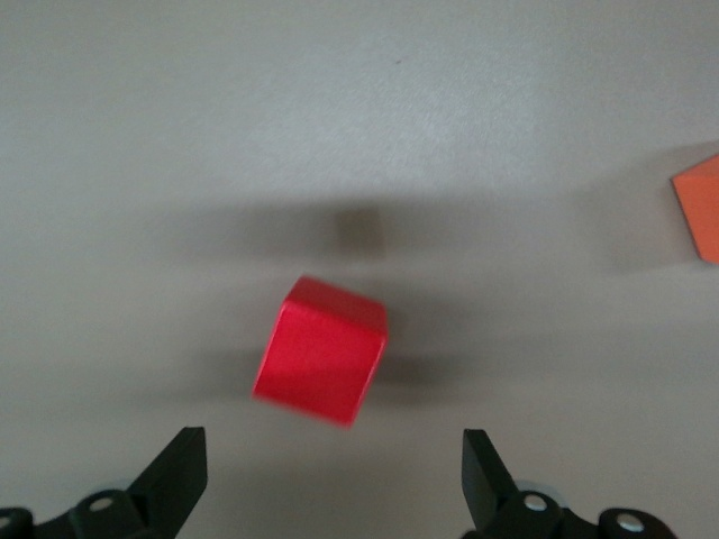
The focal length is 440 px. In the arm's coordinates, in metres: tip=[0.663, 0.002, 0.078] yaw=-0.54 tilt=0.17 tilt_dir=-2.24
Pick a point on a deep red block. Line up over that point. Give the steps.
Deep red block: at (328, 339)
Spot straight below the gripper: (342, 386)
Error right in the picture ≈ -0.005 m
Error up in the picture ≈ 0.024 m
Picture right, in the arm's axes = (cos(yaw), sin(yaw)) = (cos(-0.54), sin(-0.54)) = (0.858, -0.514)
Picture up, in the arm's axes = (-sin(yaw), cos(yaw)) = (0.514, 0.858)
Move = error right × picture right + error up × picture up = -0.005 × (0.858, -0.514) + 0.024 × (0.514, 0.858) = (0.008, 0.023) m
Target = tip + move = (0.663, 0.002) + (0.008, 0.023) = (0.671, 0.025) m
Distance to move = √(0.008² + 0.023²) = 0.024 m
Already lined up (within 0.02 m)? 0.024 ≥ 0.02, so no
